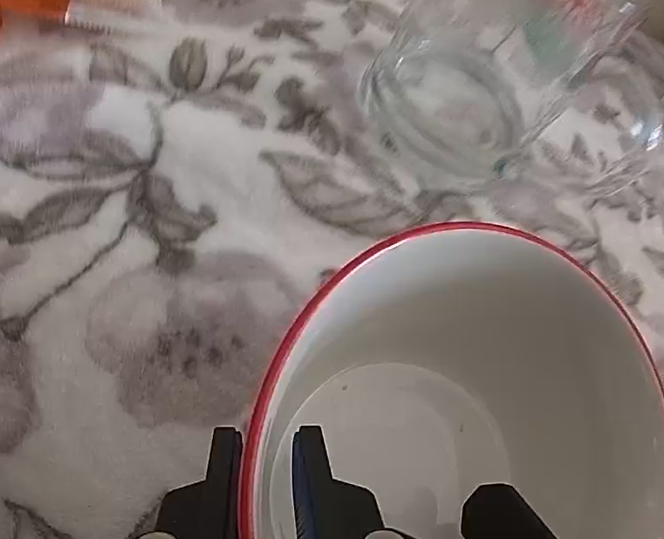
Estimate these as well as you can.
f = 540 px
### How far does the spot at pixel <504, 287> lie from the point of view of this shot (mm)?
134

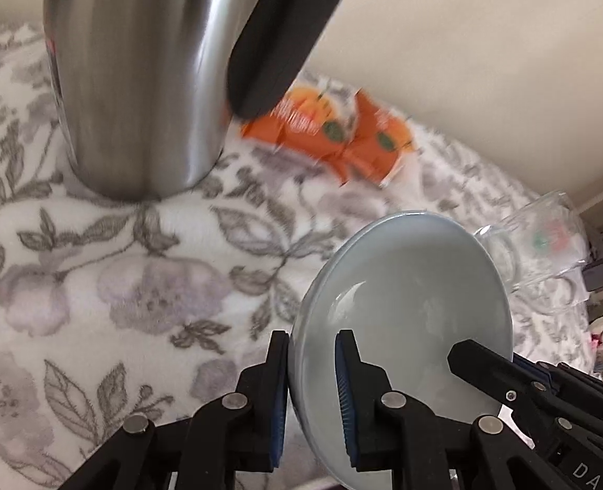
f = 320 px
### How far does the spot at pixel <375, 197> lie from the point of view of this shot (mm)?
271

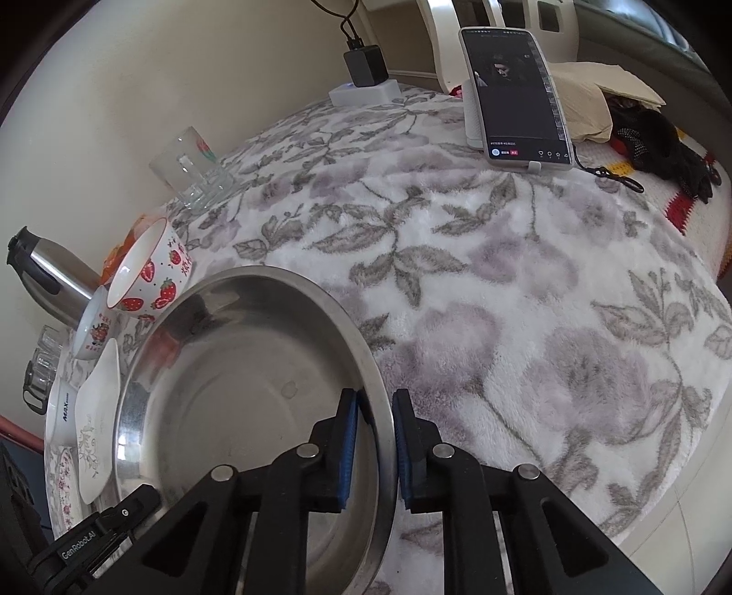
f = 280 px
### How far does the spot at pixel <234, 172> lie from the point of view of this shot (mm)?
345

